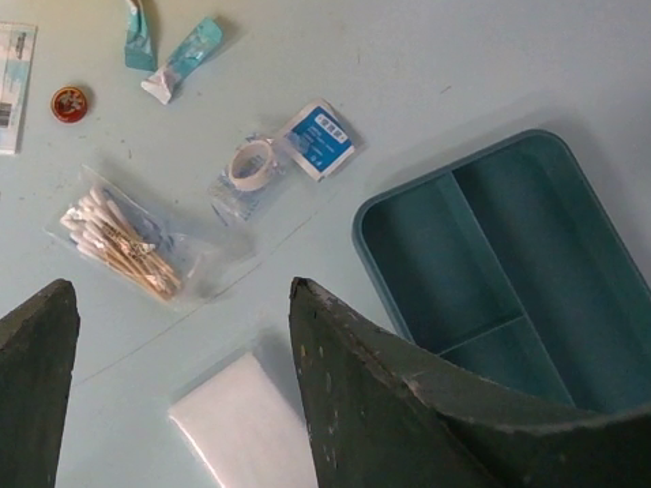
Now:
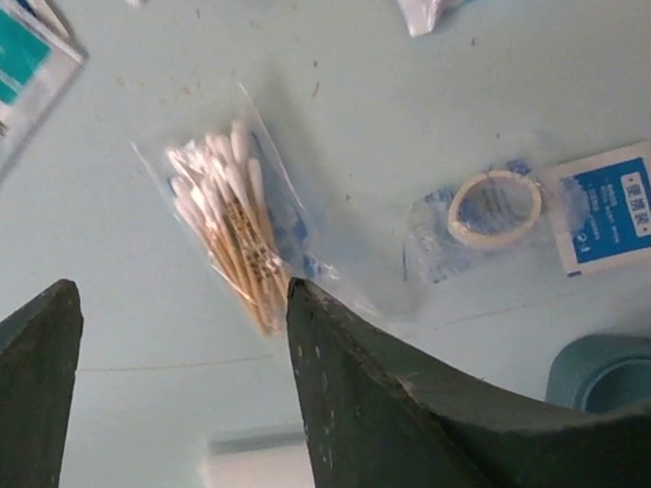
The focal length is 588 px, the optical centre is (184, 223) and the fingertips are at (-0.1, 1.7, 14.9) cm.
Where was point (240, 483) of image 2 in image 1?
[196, 408]
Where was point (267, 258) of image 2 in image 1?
[139, 247]
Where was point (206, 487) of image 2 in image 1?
[176, 423]
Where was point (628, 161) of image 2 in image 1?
[313, 111]
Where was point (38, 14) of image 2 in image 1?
out of view
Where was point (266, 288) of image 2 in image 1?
[146, 264]
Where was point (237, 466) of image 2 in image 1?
[191, 400]
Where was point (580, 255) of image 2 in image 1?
[319, 167]
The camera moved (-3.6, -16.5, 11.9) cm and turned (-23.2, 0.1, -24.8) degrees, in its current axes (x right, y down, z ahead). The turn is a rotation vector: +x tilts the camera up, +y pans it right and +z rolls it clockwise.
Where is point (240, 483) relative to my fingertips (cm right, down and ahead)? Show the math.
Match in image 1: (196, 408)
Lens distortion: small
With the camera's turn undone = (196, 408) rotated by (23.2, -0.1, 24.8) degrees = (169, 159)
Shift in y = 159 - 483 = -324 px
Pixels from centre = 159 - 223 = -64 px
Depth = (focal length * move down - pixels from centre * move ahead) / shift = (588 * (-16.5) - (-64) * 11.9) / (-324) = (-9702 - (-761.6)) / (-324) = -8940.4 / (-324) = 27.6 cm
Right of the camera = (x - centre x) * depth / focal length = (240 - 184) * 27.6 / 588 = 2.6 cm
Down from the camera = (y - centre y) * depth / focal length = (483 - 223) * 27.6 / 588 = 12.2 cm
From the fingertips = (right, down, depth) - fingertips = (2.6, 12.2, 27.6) - (-0.1, 1.7, 14.9) = (2.7, 10.5, 12.7) cm
Between the fingers? no
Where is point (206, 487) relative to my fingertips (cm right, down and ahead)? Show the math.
Match in image 1: (176, 423)
Lens distortion: small
With the camera's turn undone = (176, 423) rotated by (23.2, -0.1, 24.8) degrees = (146, 164)
Shift in y = 164 - 487 = -323 px
Pixels from centre = 164 - 223 = -59 px
Depth = (focal length * move down - pixels from centre * move ahead) / shift = (588 * (-16.5) - (-59) * 11.9) / (-323) = (-9702 - (-702.1)) / (-323) = -8999.9 / (-323) = 27.9 cm
Right of the camera = (x - centre x) * depth / focal length = (206 - 184) * 27.9 / 588 = 1.0 cm
Down from the camera = (y - centre y) * depth / focal length = (487 - 223) * 27.9 / 588 = 12.5 cm
From the fingertips = (right, down, depth) - fingertips = (1.0, 12.5, 27.9) - (-0.1, 1.7, 14.9) = (1.1, 10.8, 13.0) cm
Between the fingers? no
